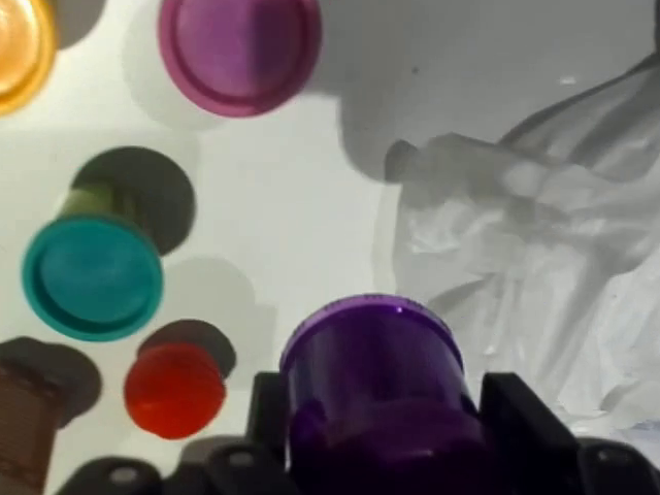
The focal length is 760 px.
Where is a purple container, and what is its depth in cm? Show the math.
Pixel: (239, 9)
Edges: (158, 30), (321, 30)
Apparent size = 321 - 158 = 163 px
Real size: about 5.0 cm
Distance = focal length * real size / apparent size = 760 * 5.0 / 163 = 23.3 cm
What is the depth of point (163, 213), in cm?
32.0
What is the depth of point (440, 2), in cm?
28.4
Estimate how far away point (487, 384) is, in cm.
16.5
